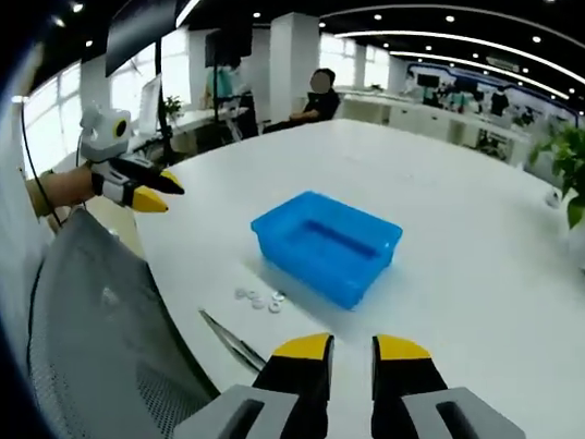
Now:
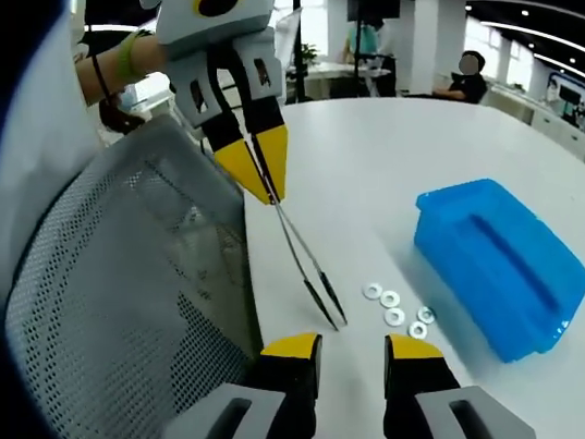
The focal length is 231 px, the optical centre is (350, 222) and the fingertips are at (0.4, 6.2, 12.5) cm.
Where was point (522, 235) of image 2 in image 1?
[342, 222]
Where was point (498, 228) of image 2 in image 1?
[326, 223]
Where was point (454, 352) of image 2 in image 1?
[312, 316]
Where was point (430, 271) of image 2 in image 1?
[277, 269]
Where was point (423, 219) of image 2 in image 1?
[260, 238]
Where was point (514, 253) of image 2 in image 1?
[341, 235]
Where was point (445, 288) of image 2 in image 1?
[289, 276]
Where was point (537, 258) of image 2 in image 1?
[359, 234]
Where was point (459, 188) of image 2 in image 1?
[283, 207]
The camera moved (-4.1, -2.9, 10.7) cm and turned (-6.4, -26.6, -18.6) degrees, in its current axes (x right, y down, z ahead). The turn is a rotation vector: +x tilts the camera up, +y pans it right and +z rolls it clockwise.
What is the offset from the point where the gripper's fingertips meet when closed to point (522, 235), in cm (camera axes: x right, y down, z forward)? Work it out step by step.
In image 1: (342, 222)
Lens distortion: too large to triangulate
Depth by eye ≈ 20.0 cm
Right of the camera ≈ 18.7 cm
Down from the camera ≈ 1.4 cm
From the fingertips = (right, down, depth) - fingertips = (18.7, 1.4, 20.0) - (0.4, 6.2, 12.5) = (18.3, -4.8, 7.5) cm
Between the fingers? no
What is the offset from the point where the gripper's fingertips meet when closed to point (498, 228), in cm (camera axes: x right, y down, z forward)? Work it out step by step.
In image 1: (326, 223)
Lens distortion: too large to triangulate
Depth by eye ≈ 23.0 cm
Right of the camera ≈ 17.3 cm
Down from the camera ≈ 0.6 cm
From the fingertips = (right, down, depth) - fingertips = (17.3, 0.6, 23.0) - (0.4, 6.2, 12.5) = (16.9, -5.6, 10.5) cm
Between the fingers? no
